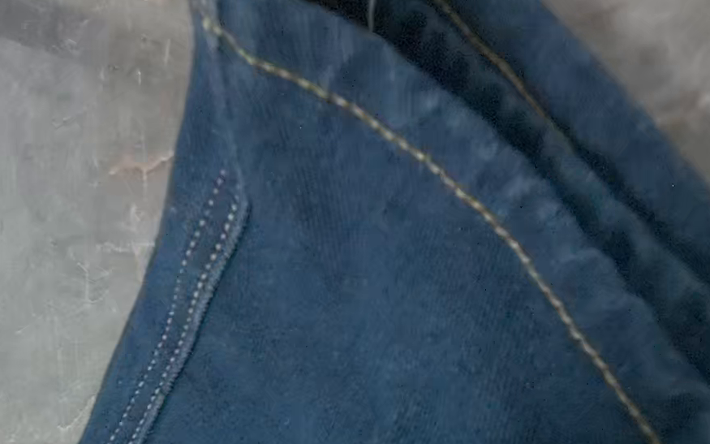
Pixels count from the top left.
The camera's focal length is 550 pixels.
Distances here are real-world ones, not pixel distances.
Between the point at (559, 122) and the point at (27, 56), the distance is 31.3 cm.
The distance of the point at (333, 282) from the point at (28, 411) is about 23.2 cm.
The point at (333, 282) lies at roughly 12.4 cm from the camera.
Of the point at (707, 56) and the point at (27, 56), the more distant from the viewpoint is the point at (27, 56).
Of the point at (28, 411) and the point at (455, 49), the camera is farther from the point at (28, 411).
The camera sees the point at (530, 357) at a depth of 9.1 cm.
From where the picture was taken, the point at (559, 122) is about 9.7 cm away.
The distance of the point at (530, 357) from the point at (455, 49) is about 5.7 cm.
